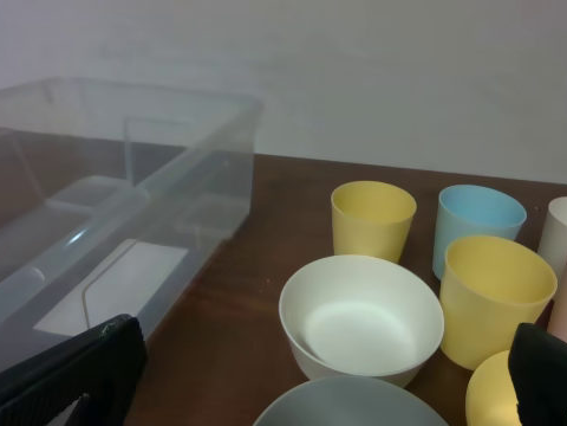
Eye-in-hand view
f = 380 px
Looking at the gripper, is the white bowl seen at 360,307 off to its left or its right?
right
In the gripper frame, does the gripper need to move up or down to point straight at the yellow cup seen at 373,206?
down
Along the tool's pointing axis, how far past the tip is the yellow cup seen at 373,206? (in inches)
10.8
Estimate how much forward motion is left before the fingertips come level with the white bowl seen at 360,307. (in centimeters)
19.8
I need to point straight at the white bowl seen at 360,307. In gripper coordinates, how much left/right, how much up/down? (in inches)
1.3 to the right, then 5.6 down
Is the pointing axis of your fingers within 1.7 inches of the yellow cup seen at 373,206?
No.
